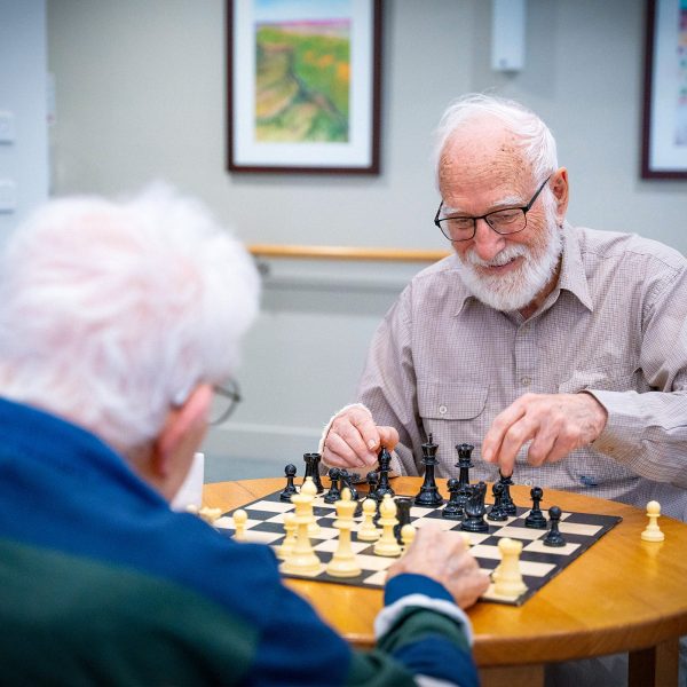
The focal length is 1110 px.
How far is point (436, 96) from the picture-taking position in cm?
558

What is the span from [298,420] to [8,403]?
4917 millimetres

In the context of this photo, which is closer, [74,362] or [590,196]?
[74,362]

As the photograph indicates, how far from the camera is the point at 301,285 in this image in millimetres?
5965

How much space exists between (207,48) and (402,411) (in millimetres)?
3673

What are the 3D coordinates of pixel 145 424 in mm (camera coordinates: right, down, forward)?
(-213, 87, 1199)

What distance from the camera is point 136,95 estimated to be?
616cm

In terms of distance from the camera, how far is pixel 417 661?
1.37 metres

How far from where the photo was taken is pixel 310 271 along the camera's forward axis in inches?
233

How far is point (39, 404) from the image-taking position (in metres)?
1.16

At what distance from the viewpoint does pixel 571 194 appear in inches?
214

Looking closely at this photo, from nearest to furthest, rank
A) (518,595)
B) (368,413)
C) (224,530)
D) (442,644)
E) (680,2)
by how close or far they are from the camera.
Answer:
(442,644), (518,595), (224,530), (368,413), (680,2)

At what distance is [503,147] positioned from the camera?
271 cm

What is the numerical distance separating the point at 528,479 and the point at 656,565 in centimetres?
72

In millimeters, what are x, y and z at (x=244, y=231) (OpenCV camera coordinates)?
(-543, -612, 6086)

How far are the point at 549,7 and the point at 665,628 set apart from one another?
4192 millimetres

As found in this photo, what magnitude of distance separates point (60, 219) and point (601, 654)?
39.7 inches

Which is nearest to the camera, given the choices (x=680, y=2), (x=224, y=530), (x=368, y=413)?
(x=224, y=530)

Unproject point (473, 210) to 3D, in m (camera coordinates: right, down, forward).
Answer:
(0.32, -0.32, 2.70)

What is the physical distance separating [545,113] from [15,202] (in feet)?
8.39

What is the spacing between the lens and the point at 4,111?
5113 millimetres

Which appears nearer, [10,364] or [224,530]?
[10,364]

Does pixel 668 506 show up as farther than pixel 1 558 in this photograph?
Yes
